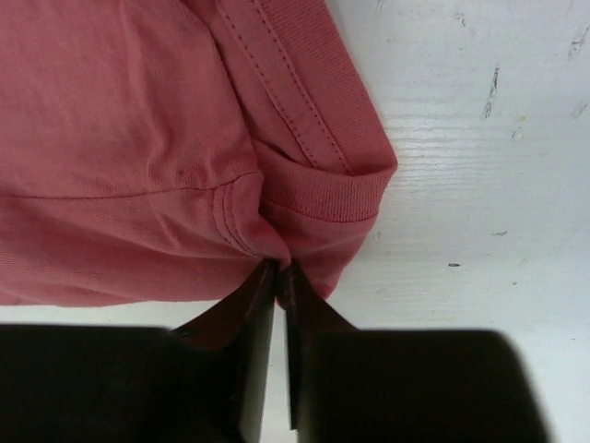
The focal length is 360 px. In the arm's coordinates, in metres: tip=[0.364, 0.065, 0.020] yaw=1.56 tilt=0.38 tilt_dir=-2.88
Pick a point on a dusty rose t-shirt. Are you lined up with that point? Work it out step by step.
Dusty rose t-shirt: at (189, 140)
Spot straight below the gripper: (279, 267)
Gap right in the image ≈ -0.030 m
Gap up in the image ≈ 0.054 m
Image right, in the arm's axes = (cos(yaw), sin(yaw)) = (cos(1.56), sin(1.56)) = (0.011, 1.000)
Image up, in the arm's axes = (-sin(yaw), cos(yaw)) = (-1.000, 0.011)
Move = gap right * image right + gap up * image up = -0.030 * (0.011, 1.000) + 0.054 * (-1.000, 0.011) = (-0.054, -0.029) m
New position = tip + move = (0.364, 0.065) + (-0.054, -0.029) = (0.310, 0.036) m
Length of the move = sqrt((-0.054)^2 + (-0.029)^2) = 0.061 m
Lined up (within 0.02 m)? 0.061 >= 0.02, so no
